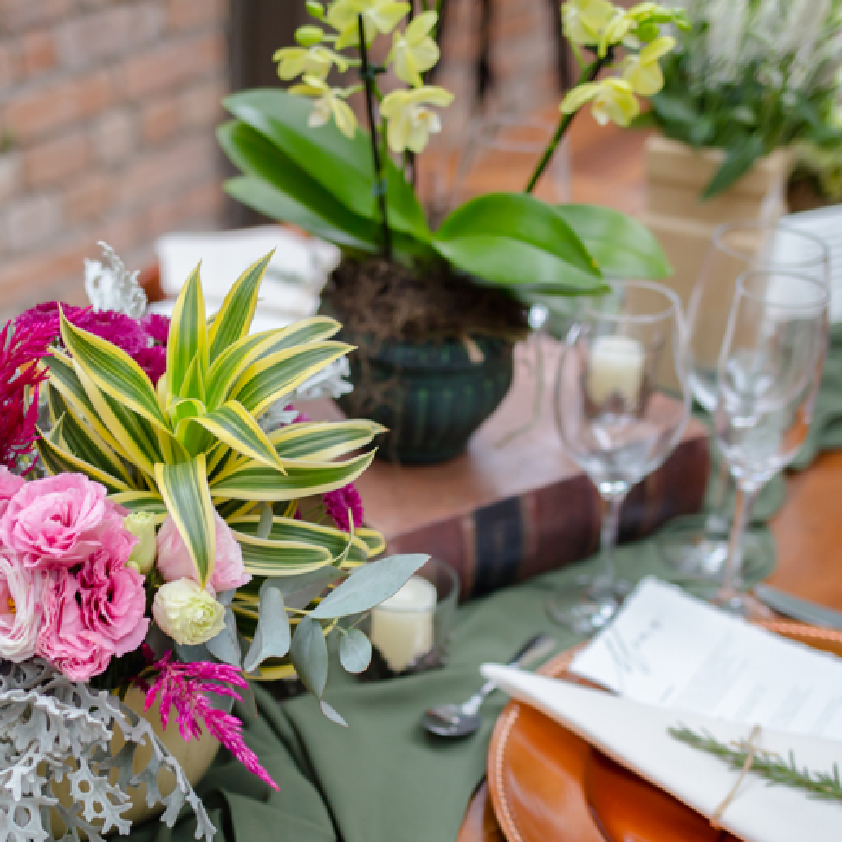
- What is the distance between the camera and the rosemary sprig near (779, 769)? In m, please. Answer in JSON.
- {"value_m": 0.743}
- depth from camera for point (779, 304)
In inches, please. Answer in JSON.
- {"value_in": 33.8}
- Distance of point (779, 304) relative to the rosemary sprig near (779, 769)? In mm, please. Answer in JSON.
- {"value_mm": 274}
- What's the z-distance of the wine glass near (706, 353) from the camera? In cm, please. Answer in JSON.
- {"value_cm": 108.3}
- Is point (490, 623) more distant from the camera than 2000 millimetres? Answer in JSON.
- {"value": false}
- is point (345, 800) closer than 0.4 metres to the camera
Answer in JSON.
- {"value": false}
